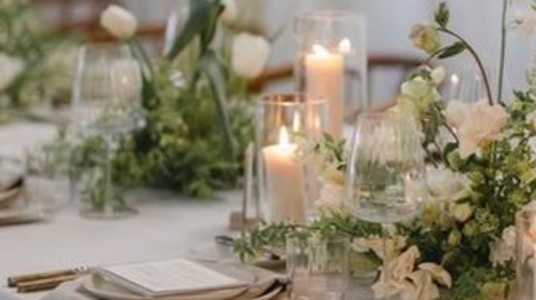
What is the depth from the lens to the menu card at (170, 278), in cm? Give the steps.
Opposite edges: (96, 270), (244, 286)
Actual span parallel to the image plane ~ 20.0 cm
Span in the image = sqrt((244 - 96)**2 + (286 - 270)**2) = 149 px
Focal length ~ 1870 px
Distance from the camera = focal length * actual span / span in the image = 1870 * 20.0 / 149 = 251.0 cm
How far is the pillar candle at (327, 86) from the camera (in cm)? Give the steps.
Opposite edges: (324, 46), (324, 130)
Actual span parallel to the image plane ~ 14.3 cm
Span in the image = 130 - 46 = 84 px
Distance from the camera = focal length * actual span / span in the image = 1870 * 14.3 / 84 = 318.3 cm
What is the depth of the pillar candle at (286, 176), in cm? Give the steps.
Opposite edges: (281, 128), (289, 224)
Actual span parallel to the image plane ~ 14.4 cm
Span in the image = sqrt((289 - 281)**2 + (224 - 128)**2) = 96 px
Distance from the camera = focal length * actual span / span in the image = 1870 * 14.4 / 96 = 280.5 cm
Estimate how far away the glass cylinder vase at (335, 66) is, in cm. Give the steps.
Opposite edges: (333, 10), (333, 137)
Actual span parallel to the image plane ~ 22.1 cm
Span in the image = 137 - 10 = 127 px
Distance from the camera = focal length * actual span / span in the image = 1870 * 22.1 / 127 = 325.4 cm
